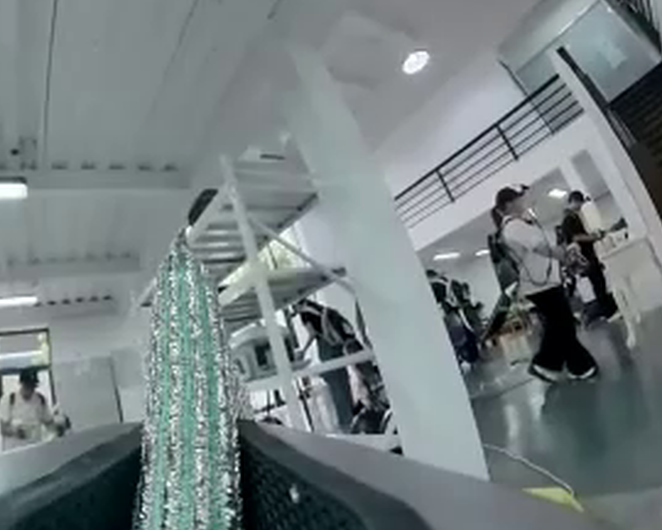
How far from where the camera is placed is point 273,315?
1414mm

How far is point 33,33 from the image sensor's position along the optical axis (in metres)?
1.26

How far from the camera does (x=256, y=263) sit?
1.46 metres

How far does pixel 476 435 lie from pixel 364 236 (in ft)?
3.17

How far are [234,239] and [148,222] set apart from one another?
6.601 ft

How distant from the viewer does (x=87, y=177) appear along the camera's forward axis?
2380mm

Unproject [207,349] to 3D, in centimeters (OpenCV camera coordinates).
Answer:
(-3.3, 2.4, 9.7)

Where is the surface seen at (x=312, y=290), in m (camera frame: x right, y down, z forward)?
(-0.099, 0.145, 2.118)

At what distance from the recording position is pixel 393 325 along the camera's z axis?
158.4 centimetres

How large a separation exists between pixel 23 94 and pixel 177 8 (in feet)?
3.55

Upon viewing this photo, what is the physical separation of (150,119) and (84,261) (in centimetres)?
256.9

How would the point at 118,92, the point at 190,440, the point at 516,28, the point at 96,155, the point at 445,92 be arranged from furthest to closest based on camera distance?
the point at 445,92 > the point at 516,28 > the point at 96,155 > the point at 118,92 > the point at 190,440

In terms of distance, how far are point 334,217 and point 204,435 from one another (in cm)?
169.8

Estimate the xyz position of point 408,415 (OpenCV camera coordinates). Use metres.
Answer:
(0.335, 0.611, 1.542)

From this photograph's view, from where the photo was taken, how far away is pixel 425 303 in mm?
1641

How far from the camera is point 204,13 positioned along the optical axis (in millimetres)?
1708

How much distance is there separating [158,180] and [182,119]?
65.1 cm

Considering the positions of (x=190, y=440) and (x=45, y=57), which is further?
(x=45, y=57)

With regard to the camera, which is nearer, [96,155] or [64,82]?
[64,82]

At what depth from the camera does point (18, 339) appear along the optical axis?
423.4 cm

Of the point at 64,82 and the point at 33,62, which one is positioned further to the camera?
the point at 64,82

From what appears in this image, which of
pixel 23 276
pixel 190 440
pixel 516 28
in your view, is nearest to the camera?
pixel 190 440

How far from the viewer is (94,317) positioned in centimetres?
489.1
